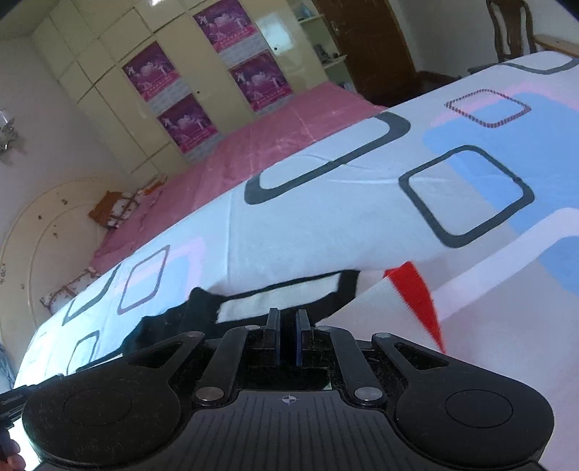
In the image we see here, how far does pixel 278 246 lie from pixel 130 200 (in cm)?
192.7

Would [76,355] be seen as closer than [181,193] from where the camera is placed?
Yes

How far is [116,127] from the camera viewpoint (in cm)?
190.0

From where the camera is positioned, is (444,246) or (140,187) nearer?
(444,246)

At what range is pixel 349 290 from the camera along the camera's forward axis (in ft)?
0.61

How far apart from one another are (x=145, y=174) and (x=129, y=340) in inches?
96.77

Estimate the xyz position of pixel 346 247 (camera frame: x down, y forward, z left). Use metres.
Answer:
(-0.002, 0.222, -0.048)

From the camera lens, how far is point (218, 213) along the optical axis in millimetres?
382

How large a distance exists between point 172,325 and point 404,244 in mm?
230

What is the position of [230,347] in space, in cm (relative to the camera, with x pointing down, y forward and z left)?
(3.0, 8.0, 1.9)

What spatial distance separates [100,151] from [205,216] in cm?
232.6

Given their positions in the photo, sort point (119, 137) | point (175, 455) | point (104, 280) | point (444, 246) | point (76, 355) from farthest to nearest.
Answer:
point (119, 137)
point (104, 280)
point (76, 355)
point (444, 246)
point (175, 455)

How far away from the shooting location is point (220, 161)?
1.36 metres

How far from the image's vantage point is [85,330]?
1.227 ft

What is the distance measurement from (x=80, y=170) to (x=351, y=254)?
7.422ft

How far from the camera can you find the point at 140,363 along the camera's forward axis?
0.07m

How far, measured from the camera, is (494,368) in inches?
4.20

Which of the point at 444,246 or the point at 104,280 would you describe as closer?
the point at 444,246

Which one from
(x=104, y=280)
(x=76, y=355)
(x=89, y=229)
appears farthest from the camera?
(x=89, y=229)

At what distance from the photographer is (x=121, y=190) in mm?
2011

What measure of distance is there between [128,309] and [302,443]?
381 mm

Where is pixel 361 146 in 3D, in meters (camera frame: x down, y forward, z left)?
(-0.136, 0.326, -0.094)

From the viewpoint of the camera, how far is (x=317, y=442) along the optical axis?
43 mm
